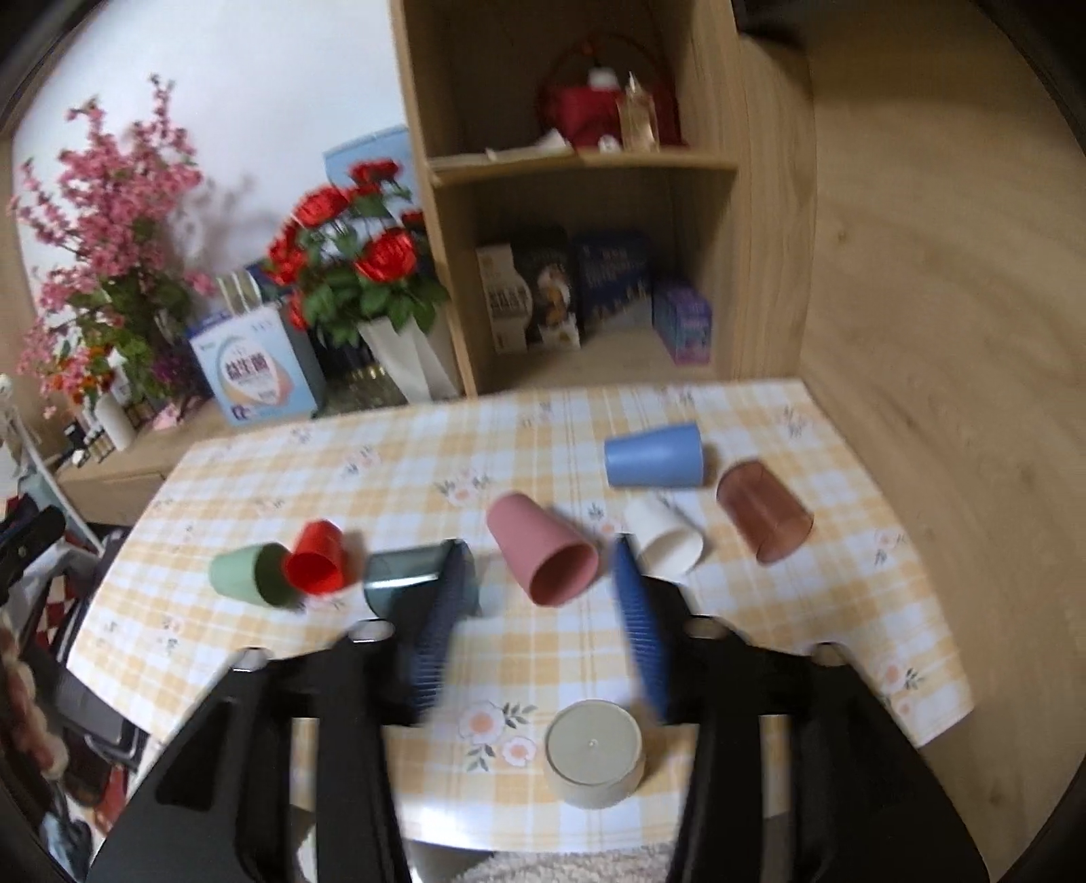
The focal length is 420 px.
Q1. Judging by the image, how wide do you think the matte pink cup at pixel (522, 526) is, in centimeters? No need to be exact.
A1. Just about 6 cm.

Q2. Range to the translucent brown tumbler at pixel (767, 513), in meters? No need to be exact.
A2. Around 0.34 m.

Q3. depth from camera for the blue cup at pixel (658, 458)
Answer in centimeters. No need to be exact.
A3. Estimated at 43 cm.

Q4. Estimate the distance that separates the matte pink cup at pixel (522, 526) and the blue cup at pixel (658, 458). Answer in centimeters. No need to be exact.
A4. Straight line: 16 cm.

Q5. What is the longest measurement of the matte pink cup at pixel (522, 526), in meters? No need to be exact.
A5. close to 0.12 m

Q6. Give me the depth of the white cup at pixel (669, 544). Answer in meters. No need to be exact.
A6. That's 0.38 m.

